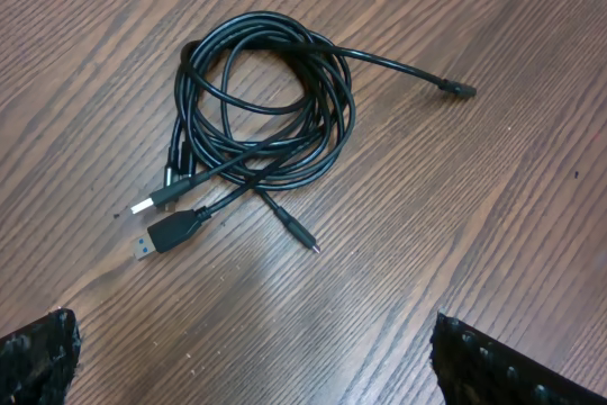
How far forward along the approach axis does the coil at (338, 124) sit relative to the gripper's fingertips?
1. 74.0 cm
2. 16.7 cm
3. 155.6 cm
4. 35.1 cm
2

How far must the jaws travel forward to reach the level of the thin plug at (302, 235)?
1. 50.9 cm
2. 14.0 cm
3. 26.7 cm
2

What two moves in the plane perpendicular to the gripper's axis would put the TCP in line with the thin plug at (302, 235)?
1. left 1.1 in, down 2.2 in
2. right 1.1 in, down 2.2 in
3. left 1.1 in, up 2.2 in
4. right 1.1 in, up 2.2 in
2

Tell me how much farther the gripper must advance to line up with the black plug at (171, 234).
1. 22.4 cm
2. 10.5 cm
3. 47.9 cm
2

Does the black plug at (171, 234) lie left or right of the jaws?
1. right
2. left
2

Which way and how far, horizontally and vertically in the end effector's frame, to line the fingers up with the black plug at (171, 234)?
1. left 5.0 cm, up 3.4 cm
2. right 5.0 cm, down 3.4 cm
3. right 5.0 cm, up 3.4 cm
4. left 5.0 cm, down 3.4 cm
4

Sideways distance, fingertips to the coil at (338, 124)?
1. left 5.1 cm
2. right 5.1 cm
2

